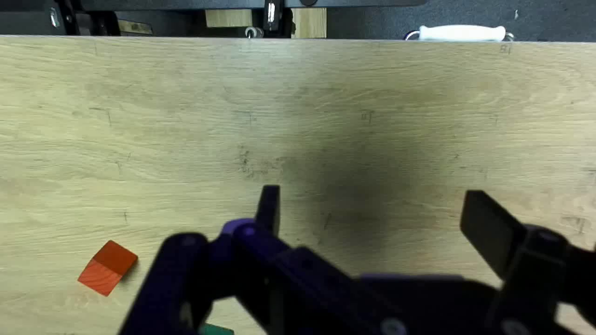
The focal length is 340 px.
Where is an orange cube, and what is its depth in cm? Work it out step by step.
Pixel: (107, 267)
Opposite edges: (92, 257), (122, 279)
Apparent size = sqrt((122 - 92)^2 + (279 - 257)^2) = 37 px
Actual size ≈ 4.1 cm
Distance = focal length * actual size / apparent size = 340 * 4.1 / 37 = 37.7 cm
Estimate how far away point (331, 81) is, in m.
0.347
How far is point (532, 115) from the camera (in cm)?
35.4
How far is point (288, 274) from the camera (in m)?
0.090
